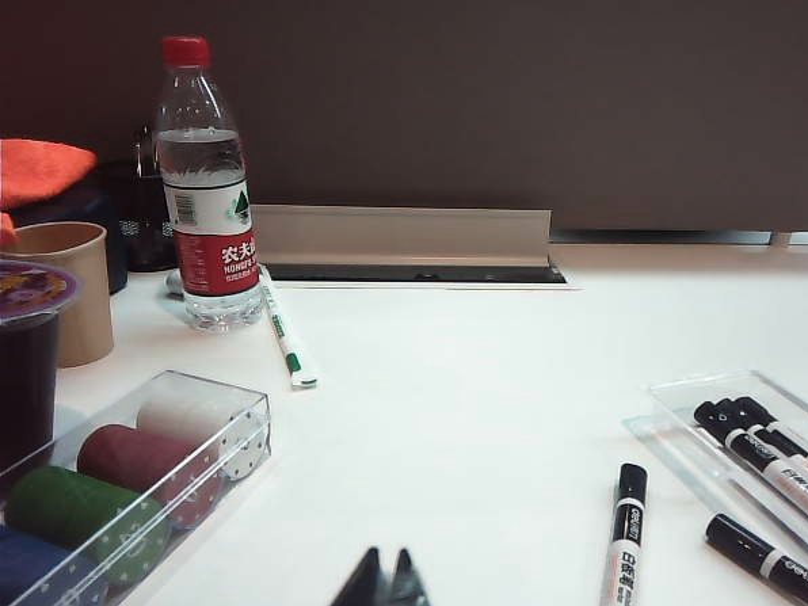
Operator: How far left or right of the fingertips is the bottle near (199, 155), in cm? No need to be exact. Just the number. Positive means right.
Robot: -18
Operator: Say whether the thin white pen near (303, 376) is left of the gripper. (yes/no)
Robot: yes
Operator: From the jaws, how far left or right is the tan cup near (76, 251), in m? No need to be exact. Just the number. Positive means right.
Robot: -0.26
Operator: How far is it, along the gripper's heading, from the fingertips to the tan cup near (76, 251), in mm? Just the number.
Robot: 352
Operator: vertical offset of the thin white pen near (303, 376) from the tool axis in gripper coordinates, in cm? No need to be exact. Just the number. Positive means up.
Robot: -18
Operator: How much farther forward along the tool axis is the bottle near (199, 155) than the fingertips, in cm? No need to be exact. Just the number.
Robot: 41
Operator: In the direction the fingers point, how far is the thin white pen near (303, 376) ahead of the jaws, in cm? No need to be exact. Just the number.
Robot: 32
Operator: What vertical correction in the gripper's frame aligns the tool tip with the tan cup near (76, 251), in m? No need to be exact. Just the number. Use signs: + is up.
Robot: -0.09
